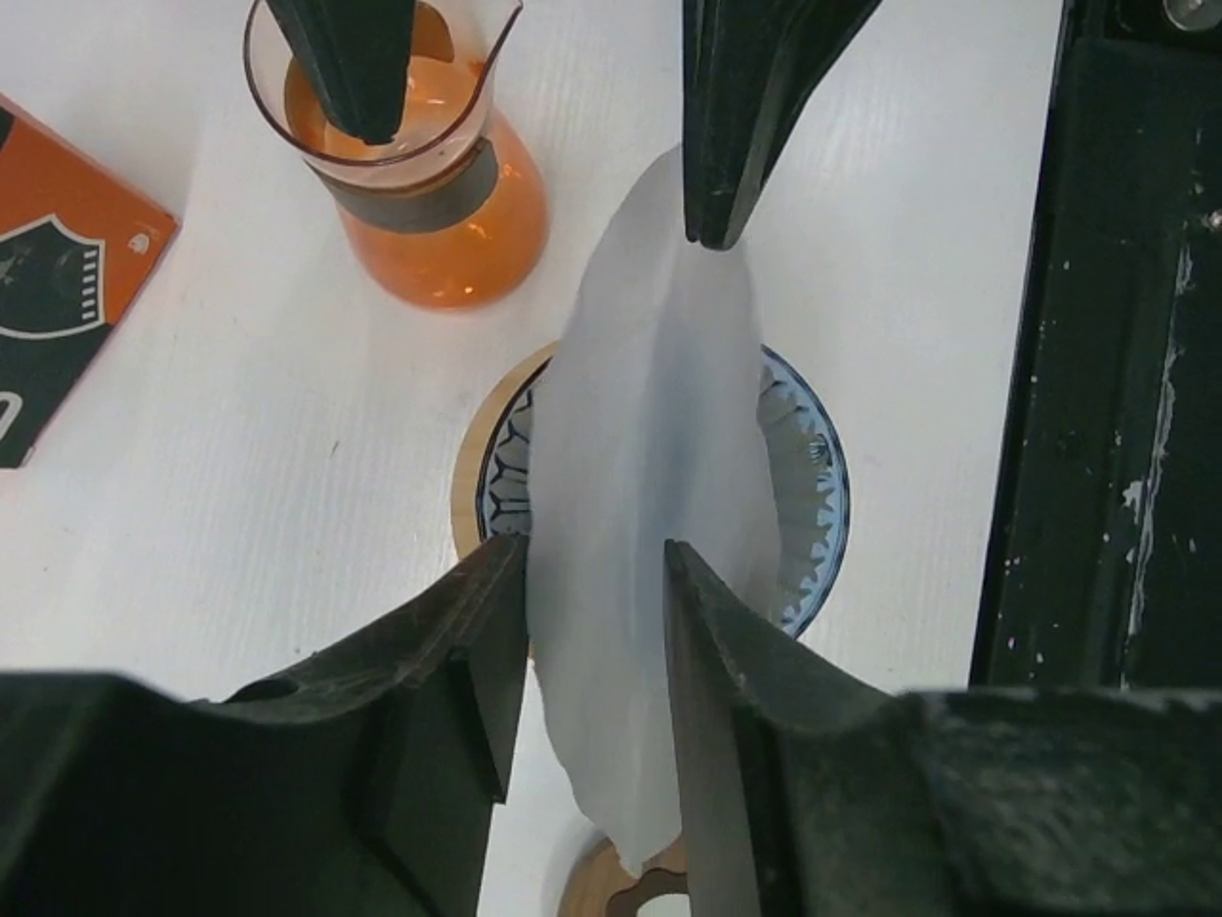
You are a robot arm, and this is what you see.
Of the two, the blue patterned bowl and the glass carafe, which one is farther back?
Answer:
the glass carafe
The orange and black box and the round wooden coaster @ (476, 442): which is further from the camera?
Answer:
the orange and black box
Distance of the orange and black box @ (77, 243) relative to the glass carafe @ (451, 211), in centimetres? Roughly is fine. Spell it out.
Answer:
sixteen centimetres
